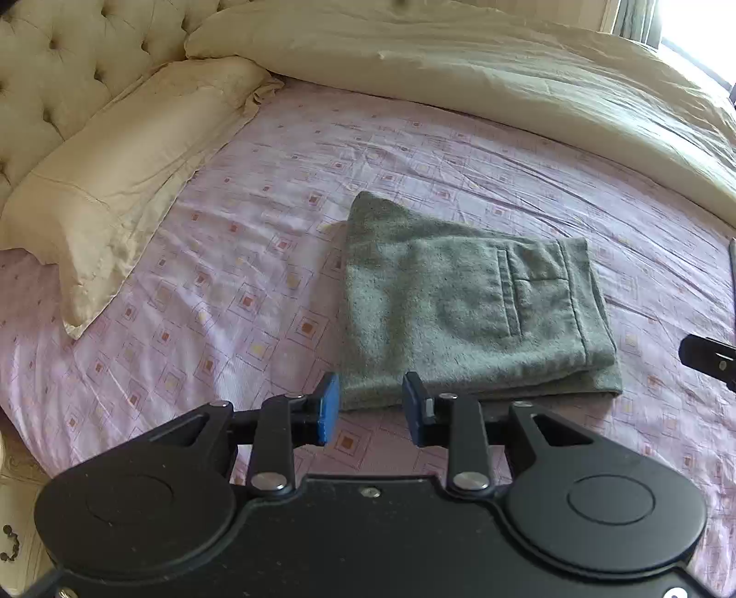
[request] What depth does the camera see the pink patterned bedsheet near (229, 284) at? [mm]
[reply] 386
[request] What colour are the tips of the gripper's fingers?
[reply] The tips of the gripper's fingers are blue.
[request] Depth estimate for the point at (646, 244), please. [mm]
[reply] 412
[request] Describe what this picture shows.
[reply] A black gripper with two fingers is held over a bed with a patterned sheet, where a folded grey garment lies in the middle, with cream bedding and a tufted headboard behind it.
